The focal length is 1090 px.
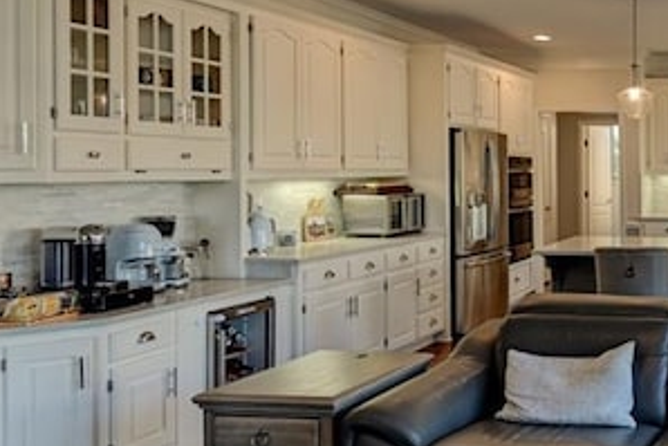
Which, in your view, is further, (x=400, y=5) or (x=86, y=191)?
(x=400, y=5)

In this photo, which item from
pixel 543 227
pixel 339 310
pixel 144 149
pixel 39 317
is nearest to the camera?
pixel 39 317

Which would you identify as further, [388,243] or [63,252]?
[388,243]

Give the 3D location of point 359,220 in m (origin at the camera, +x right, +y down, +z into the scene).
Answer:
(0.20, -0.02, 8.24)

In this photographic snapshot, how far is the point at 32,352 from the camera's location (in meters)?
4.48

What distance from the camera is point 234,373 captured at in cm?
591

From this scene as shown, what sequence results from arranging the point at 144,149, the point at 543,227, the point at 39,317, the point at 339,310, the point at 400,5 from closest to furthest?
the point at 39,317, the point at 144,149, the point at 339,310, the point at 400,5, the point at 543,227

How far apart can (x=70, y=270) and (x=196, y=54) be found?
1.47 meters

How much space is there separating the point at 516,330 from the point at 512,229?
19.0 ft

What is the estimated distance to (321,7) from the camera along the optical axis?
25.6 feet

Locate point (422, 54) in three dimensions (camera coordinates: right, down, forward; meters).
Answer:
(0.72, -1.37, 8.89)

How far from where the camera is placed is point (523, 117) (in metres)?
10.8

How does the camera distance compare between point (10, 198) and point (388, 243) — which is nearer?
point (10, 198)

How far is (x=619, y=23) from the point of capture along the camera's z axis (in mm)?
9103

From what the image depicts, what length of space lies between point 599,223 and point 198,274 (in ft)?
28.6

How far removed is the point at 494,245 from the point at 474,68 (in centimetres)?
157

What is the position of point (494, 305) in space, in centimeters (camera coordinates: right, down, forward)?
(144, 74, 968)

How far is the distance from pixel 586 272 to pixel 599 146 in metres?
7.03

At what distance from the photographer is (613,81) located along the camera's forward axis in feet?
38.9

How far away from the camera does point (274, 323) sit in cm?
625

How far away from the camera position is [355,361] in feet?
14.5

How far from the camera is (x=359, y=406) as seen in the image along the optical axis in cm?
380

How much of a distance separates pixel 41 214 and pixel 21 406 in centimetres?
113
